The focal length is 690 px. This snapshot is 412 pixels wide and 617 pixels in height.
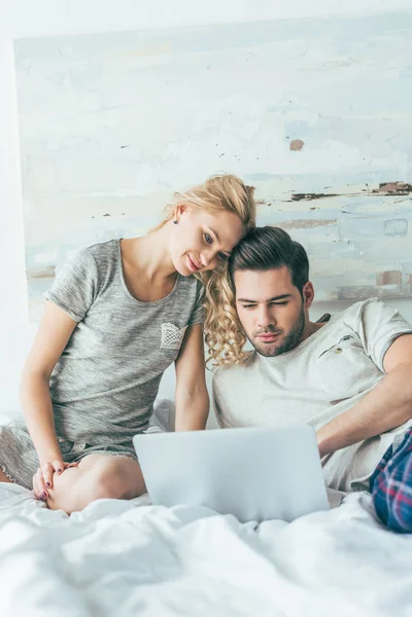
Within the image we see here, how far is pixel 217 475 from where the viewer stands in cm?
117

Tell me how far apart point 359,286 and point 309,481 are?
0.93 m

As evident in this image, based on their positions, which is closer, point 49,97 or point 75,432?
point 75,432

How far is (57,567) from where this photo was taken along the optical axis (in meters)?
0.90

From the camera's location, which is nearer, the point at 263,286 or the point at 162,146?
the point at 263,286

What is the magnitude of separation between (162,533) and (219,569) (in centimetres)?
15

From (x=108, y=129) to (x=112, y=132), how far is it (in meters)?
0.02

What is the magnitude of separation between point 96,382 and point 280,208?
0.73m

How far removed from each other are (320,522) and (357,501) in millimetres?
146

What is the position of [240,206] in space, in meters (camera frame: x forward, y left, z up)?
(1.61, -0.08, 0.24)

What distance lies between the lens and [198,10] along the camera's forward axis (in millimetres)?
1975

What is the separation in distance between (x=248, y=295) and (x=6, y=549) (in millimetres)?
848

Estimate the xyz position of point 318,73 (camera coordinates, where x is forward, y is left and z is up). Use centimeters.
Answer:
(193, -32, 66)

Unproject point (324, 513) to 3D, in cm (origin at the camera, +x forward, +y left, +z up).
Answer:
(114, -20, -34)

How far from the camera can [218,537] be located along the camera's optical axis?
1034mm

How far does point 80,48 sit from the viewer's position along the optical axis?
197 cm

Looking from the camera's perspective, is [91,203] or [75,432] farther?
[91,203]

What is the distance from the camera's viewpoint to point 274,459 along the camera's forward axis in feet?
3.72

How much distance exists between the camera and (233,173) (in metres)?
1.96

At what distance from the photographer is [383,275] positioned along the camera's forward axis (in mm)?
1964

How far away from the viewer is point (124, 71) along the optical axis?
1.96 m
